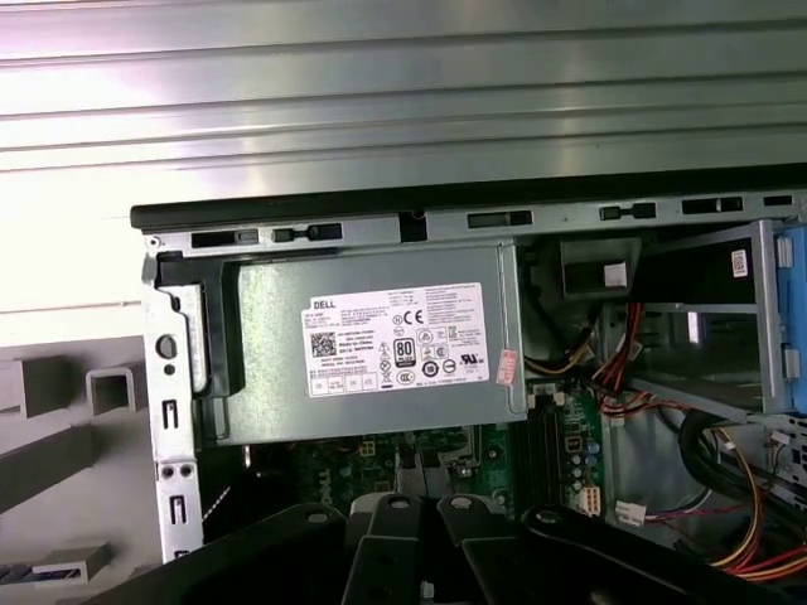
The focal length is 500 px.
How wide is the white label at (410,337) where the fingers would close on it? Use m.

Around 0.043 m across.

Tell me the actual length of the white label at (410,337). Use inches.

3.0 in.

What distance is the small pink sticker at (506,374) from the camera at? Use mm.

That's 217 mm.

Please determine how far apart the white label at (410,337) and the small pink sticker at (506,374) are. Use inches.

Approximately 1.8 in.

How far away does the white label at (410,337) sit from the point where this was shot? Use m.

0.215 m.

